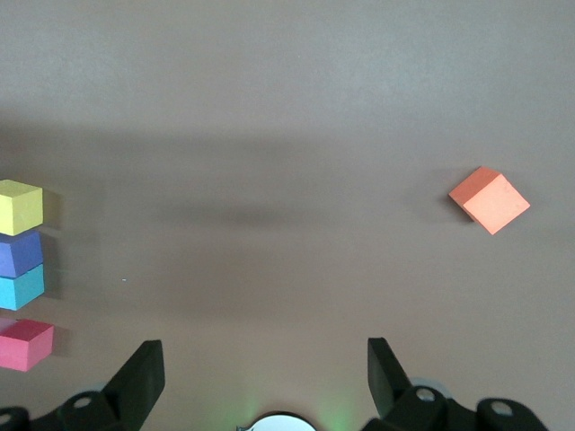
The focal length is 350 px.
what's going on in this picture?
a gripper is over a plain grey surface with an orange block on the right and a column of yellow, blue, light blue and pink blocks at the left edge.
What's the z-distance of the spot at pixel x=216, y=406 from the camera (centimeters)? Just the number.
67.6
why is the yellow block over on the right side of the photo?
it isn't, the yellow block is at the left edge.
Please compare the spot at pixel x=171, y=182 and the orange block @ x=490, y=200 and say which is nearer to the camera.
orange block @ x=490, y=200
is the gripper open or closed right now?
it's open, with its two fingers spread apart.
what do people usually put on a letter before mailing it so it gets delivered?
a postage stamp
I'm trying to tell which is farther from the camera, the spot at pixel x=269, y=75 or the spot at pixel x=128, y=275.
spot at pixel x=128, y=275
